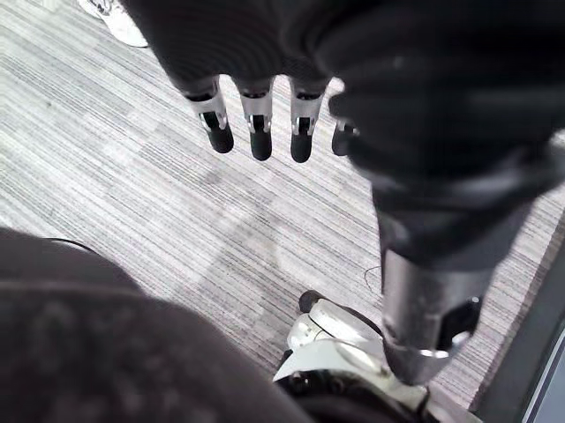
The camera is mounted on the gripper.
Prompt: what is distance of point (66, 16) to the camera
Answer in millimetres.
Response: 685 mm

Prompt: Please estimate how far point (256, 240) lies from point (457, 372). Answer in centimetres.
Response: 47.9 cm

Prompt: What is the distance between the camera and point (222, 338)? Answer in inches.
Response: 3.6 in

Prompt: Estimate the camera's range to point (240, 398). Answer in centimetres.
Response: 7.3 cm

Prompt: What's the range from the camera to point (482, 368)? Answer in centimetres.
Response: 52.6 cm

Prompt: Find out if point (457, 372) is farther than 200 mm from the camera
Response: yes

